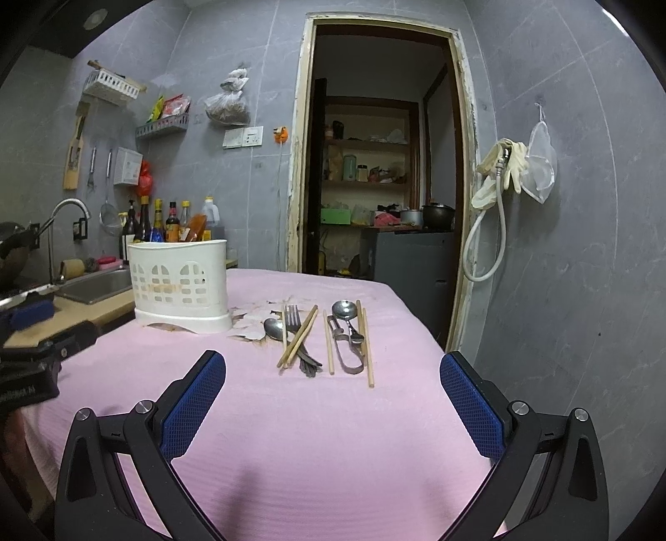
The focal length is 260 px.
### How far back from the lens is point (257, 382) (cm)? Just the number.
23.3

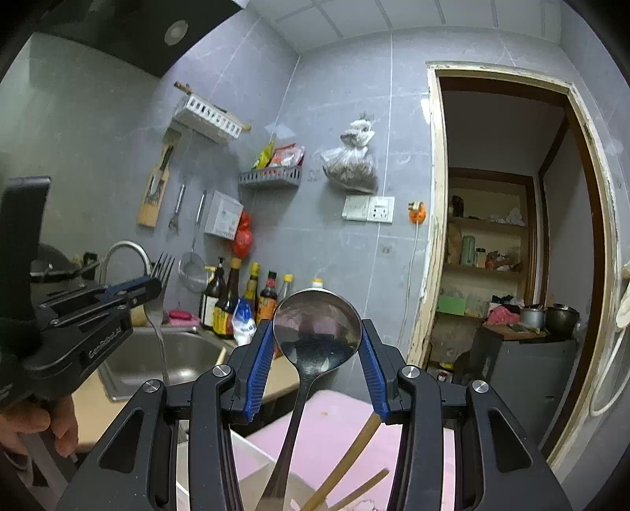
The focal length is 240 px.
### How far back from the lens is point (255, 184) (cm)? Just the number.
94.5

